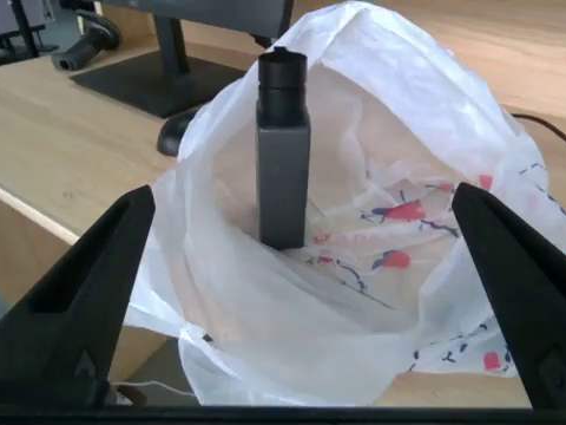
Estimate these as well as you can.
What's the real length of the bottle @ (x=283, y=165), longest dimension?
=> 135 mm.
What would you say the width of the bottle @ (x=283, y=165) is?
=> 31 mm.
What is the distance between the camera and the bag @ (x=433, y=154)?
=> 325 mm.
